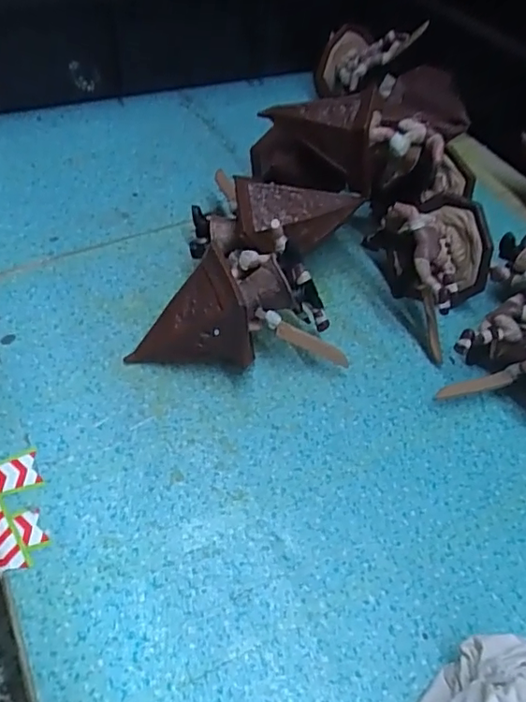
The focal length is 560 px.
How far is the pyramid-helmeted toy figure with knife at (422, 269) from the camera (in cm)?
33.7
